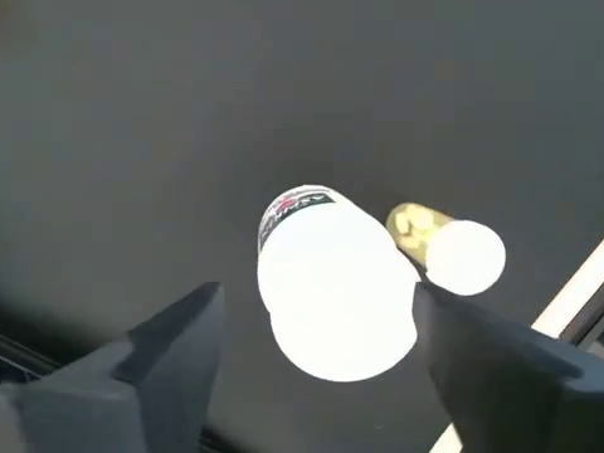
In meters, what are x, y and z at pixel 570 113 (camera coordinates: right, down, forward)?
(0.134, -0.056, 0.212)

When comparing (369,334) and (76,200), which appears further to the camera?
(76,200)

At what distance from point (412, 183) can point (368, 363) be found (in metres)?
0.114

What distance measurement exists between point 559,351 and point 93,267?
0.617 feet

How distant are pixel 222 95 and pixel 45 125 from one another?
8.0 cm

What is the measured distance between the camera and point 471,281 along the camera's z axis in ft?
0.496

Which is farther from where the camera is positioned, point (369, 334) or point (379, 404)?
point (379, 404)

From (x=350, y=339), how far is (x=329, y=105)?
11.8 centimetres

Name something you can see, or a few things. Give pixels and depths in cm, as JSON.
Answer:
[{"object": "white cap", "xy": [334, 283], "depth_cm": 11.3}]

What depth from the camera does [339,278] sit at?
11.3cm

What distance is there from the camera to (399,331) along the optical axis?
115 millimetres

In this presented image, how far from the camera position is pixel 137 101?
0.179m

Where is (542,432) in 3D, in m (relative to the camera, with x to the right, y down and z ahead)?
(0.036, 0.031, 0.062)

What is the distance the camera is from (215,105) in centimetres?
18.4

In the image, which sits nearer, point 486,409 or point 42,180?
point 486,409

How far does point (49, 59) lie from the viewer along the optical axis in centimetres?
17.0

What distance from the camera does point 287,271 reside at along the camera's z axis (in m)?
0.115

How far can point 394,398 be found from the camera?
0.232m
